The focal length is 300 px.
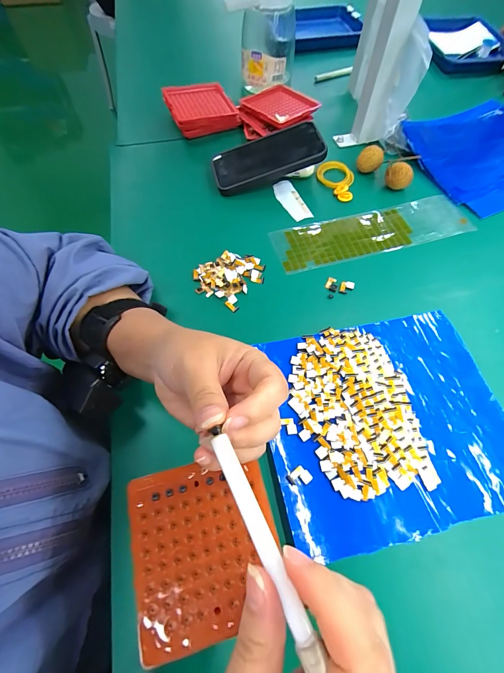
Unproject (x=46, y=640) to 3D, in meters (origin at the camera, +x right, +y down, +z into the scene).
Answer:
(-0.125, 0.185, 0.187)

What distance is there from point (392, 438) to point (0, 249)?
378mm

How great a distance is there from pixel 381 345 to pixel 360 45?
51.6cm

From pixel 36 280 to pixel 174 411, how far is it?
0.176 m

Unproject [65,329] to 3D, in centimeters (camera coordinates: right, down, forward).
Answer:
(-15.7, -0.6, 25.3)

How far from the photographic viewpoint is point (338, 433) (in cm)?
28.5

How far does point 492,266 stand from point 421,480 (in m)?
0.300

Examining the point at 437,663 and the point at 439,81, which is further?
the point at 439,81

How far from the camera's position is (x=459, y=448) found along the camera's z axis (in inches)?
11.09

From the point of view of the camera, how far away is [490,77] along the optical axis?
0.599m

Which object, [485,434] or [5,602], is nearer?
[5,602]

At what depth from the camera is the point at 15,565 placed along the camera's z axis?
0.610 ft

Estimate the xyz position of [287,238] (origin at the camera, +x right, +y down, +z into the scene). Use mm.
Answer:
(47, -129, 398)

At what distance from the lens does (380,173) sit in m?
0.455

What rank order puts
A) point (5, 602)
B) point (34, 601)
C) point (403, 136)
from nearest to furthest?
point (5, 602) → point (34, 601) → point (403, 136)

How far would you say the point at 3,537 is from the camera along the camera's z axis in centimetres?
18.8

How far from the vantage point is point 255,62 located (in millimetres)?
513

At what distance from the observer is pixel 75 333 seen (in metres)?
0.258

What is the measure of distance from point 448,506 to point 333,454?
10.1cm

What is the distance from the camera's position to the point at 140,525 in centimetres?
18.3

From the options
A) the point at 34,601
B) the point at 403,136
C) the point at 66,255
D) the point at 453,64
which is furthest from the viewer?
the point at 453,64

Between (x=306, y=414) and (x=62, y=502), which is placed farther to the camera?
(x=306, y=414)

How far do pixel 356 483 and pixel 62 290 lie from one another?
302mm
